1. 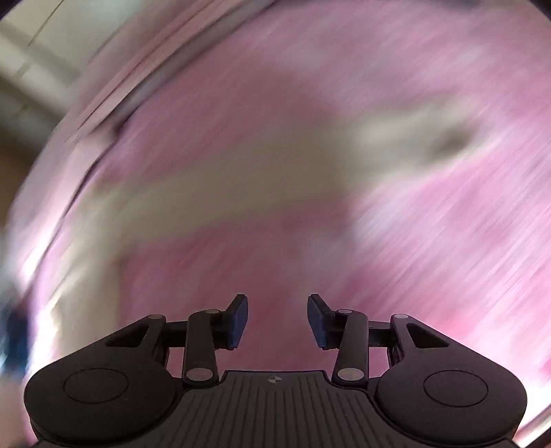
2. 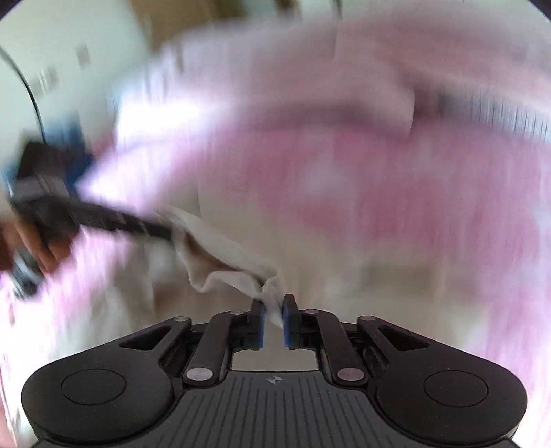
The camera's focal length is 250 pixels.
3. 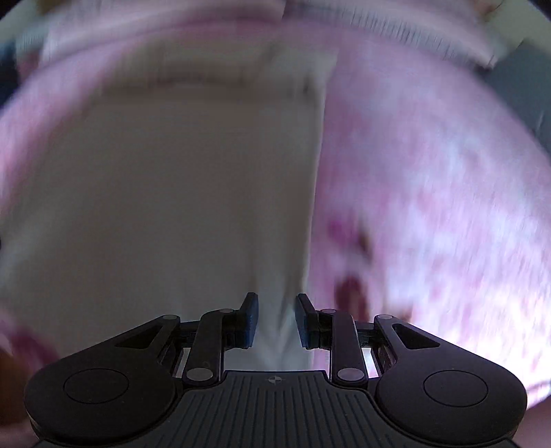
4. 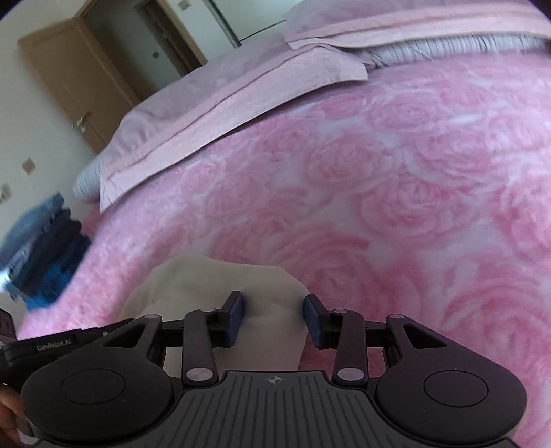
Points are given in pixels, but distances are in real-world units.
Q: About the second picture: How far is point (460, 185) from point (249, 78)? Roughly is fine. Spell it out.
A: Thirty-six centimetres.
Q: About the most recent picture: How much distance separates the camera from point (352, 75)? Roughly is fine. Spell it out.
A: Thirty-nine centimetres.
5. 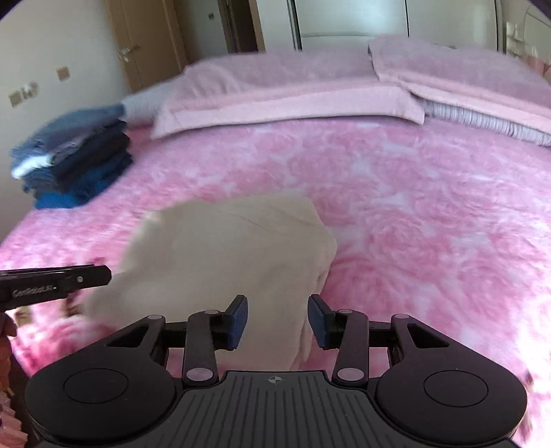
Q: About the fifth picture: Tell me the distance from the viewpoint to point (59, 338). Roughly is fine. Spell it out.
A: Twenty-three centimetres.
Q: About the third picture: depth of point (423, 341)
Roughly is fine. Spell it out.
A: Seven centimetres.
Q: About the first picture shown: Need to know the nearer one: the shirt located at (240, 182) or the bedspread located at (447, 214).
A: The bedspread.
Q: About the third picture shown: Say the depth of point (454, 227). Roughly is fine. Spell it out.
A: Twenty-four centimetres.
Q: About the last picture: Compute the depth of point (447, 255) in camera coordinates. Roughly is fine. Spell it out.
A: Twenty-six centimetres.
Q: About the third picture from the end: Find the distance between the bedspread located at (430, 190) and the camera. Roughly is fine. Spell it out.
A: Twenty-seven centimetres.
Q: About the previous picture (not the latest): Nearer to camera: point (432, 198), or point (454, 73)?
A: Point (432, 198).
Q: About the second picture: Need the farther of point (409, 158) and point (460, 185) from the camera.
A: Point (409, 158).
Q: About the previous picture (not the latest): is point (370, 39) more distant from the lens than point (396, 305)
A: Yes.
